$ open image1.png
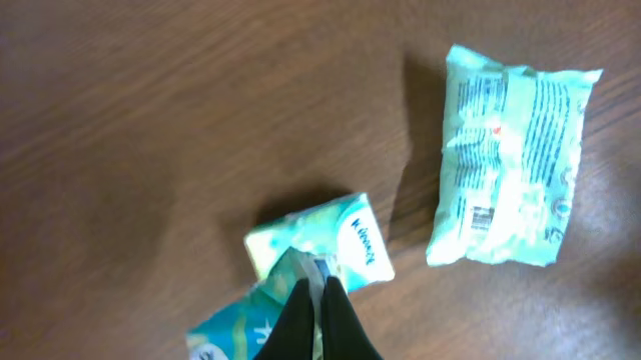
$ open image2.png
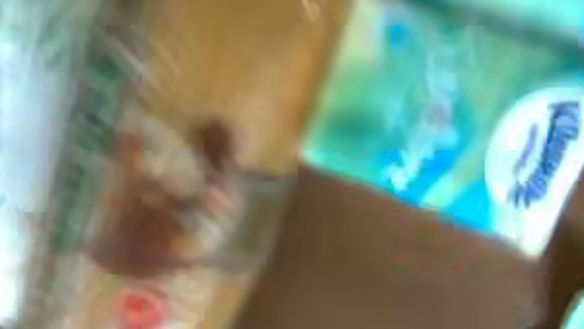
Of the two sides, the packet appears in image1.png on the right.
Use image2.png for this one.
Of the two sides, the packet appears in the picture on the right.
